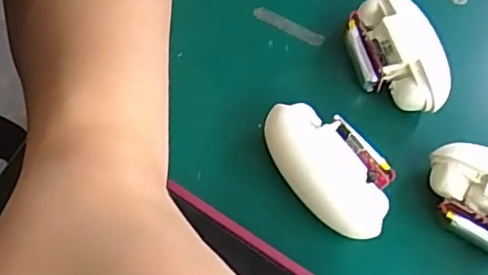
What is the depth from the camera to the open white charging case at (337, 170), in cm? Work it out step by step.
Edges: (268, 112), (382, 224)
True size across the view ~ 7.1 cm
Size in pixels = sqrt((382 - 268)**2 + (224 - 112)**2) = 160 px
Focal length ~ 570 px
Distance = focal length * true size / size in pixels = 570 * 7.1 / 160 = 25.3 cm
